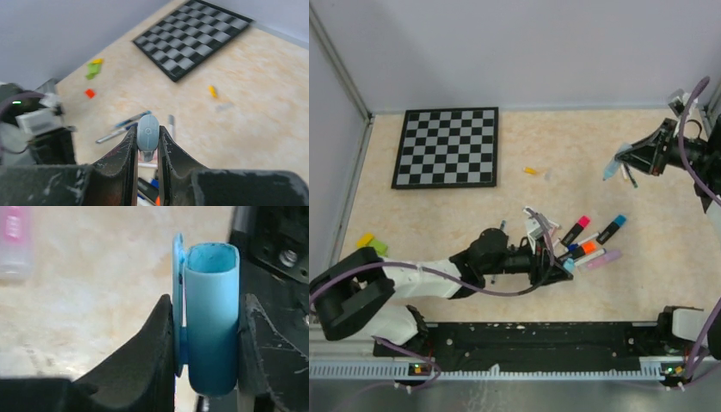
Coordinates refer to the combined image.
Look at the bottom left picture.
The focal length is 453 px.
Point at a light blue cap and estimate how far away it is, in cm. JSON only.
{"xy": [212, 287], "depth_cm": 11.2}
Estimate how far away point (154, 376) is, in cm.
8.5
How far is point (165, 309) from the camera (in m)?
0.128
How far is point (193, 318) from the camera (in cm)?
11.7
